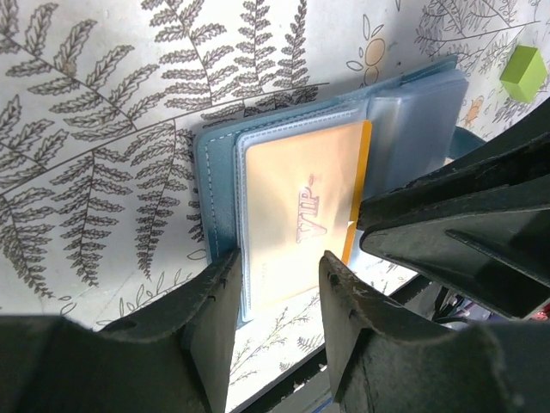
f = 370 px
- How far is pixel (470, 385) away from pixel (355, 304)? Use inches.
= 2.1
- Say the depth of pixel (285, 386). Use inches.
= 10.3
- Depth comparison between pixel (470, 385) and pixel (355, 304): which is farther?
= pixel (355, 304)
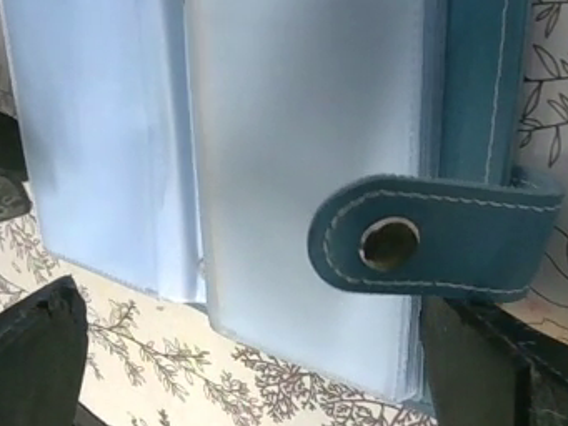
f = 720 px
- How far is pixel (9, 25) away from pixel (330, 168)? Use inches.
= 4.4
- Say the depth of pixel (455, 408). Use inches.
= 5.0
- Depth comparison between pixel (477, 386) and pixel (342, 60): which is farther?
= pixel (342, 60)
